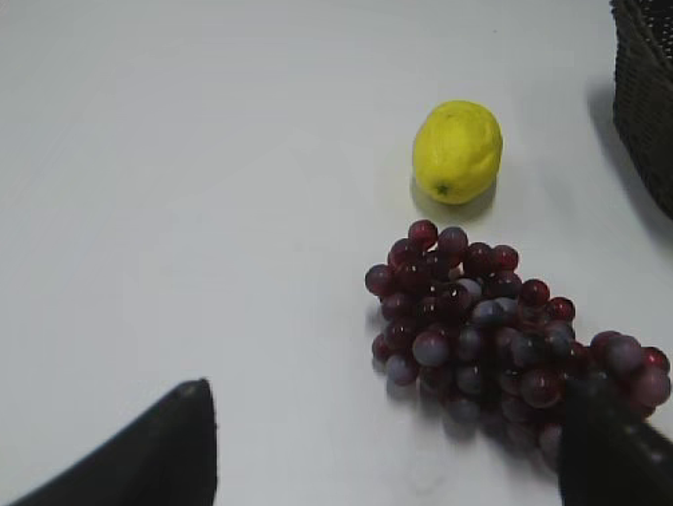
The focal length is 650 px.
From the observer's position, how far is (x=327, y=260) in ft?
1.469

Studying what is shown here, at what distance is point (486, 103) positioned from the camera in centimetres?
56.3

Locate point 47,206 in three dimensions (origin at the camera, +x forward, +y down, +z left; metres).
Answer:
(0.475, -0.032, 0.201)

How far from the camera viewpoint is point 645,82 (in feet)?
1.479

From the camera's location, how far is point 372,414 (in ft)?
1.227

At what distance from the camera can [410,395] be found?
381mm

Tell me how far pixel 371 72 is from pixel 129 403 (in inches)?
13.94

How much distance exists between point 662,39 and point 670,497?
52.4cm

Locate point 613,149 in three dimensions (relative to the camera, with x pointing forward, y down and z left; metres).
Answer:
(0.527, -0.085, -0.227)

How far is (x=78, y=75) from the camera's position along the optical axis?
0.574 meters

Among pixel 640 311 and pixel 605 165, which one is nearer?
pixel 640 311

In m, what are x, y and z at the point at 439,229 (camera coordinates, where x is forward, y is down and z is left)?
(0.469, -0.017, -0.074)

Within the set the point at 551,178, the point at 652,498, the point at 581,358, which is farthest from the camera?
the point at 551,178

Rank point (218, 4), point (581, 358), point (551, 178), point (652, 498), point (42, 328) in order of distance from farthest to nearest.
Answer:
point (218, 4), point (551, 178), point (42, 328), point (581, 358), point (652, 498)

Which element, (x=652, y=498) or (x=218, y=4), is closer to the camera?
(x=652, y=498)

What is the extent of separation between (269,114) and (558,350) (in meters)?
0.321

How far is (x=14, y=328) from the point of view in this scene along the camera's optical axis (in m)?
0.410

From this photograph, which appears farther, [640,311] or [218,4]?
[218,4]

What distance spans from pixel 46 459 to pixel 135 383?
5.8 cm

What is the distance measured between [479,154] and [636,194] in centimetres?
14.1

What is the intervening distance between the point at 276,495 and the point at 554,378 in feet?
0.508

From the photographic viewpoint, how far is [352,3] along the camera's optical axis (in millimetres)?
662

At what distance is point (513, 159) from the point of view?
0.517 meters
